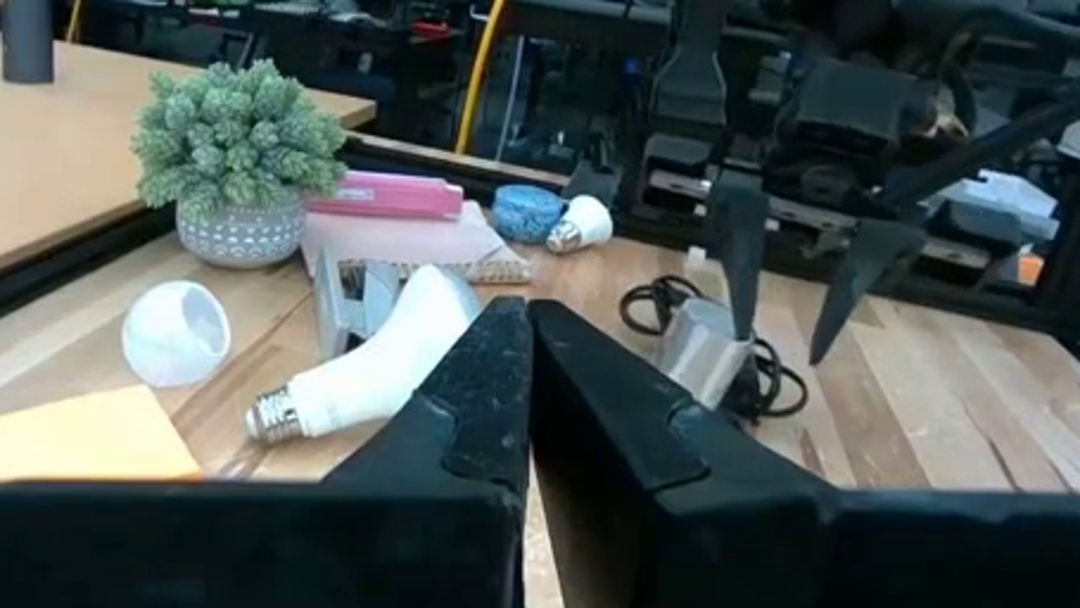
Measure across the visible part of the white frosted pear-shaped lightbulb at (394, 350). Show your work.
Physical size ≈ 12.5 cm
Opposite edges: (282, 441), (470, 289)
Apparent size = sqrt((470 - 282)^2 + (441 - 289)^2) = 242 px
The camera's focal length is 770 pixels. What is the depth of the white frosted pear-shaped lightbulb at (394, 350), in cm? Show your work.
Distance = focal length * physical size / apparent size = 770 * 12.5 / 242 = 39.8 cm
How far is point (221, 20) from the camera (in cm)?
223.9
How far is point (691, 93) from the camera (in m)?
0.652
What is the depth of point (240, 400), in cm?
41.3
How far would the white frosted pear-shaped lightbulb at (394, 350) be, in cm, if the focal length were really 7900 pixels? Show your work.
Distance = focal length * physical size / apparent size = 7900 * 12.5 / 242 = 408.1 cm
